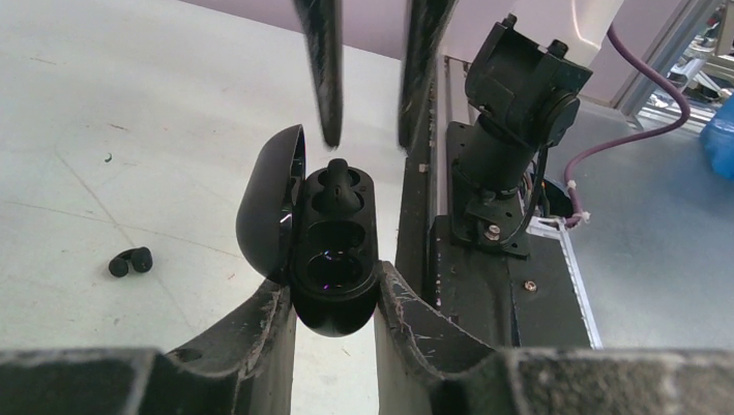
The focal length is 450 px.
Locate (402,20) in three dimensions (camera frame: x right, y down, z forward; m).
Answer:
(0.052, -0.279, 0.669)

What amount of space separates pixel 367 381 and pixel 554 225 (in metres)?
0.258

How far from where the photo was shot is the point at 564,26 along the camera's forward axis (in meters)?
0.325

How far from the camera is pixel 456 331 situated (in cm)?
8.8

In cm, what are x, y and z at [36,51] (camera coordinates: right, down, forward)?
(-34.9, -16.5, 45.3)

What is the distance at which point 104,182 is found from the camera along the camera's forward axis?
34.1 cm

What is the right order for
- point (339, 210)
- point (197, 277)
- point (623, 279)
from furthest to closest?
1. point (623, 279)
2. point (197, 277)
3. point (339, 210)

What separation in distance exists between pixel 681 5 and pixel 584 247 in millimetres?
418

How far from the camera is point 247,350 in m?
0.075

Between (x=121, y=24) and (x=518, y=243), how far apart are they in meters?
0.530

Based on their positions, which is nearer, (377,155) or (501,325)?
(501,325)

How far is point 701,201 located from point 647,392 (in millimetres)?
635

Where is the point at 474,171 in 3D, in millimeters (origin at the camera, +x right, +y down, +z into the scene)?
(101, -34, 424)

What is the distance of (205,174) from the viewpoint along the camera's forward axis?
0.376 metres

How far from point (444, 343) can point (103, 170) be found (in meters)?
0.358

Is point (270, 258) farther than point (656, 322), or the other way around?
point (656, 322)

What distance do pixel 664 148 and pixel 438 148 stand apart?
364 millimetres

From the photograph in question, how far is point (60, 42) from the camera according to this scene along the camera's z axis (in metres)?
0.476

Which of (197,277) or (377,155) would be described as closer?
(197,277)

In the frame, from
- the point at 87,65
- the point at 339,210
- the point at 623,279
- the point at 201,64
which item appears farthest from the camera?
the point at 201,64

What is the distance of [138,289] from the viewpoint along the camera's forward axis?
0.281m

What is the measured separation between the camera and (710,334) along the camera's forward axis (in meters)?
0.377

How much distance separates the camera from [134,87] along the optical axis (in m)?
0.446
